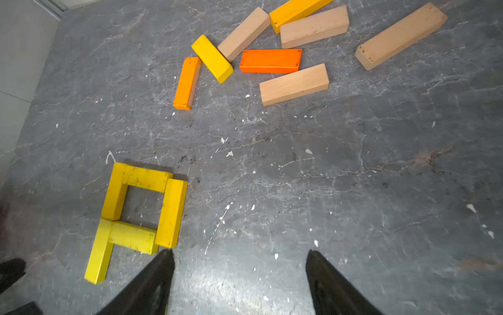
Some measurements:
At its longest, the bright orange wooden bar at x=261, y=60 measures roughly 8.9 cm.
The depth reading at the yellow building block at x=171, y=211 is 25.9 cm.
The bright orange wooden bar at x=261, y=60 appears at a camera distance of 26.5 cm.
